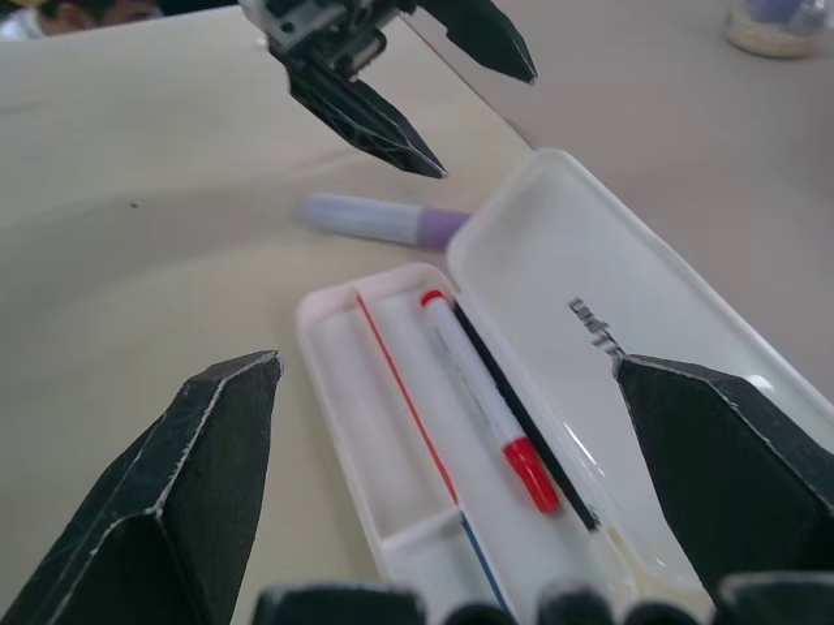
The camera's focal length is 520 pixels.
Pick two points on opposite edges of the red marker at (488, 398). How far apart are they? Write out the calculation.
Actual size ≈ 12.7 cm
Edge pixels: (425, 293), (554, 509)
Apparent size = √((554 − 425)² + (509 − 293)²) = 252 px
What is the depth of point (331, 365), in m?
0.27
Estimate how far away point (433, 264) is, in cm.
31.2
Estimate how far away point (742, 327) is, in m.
0.18
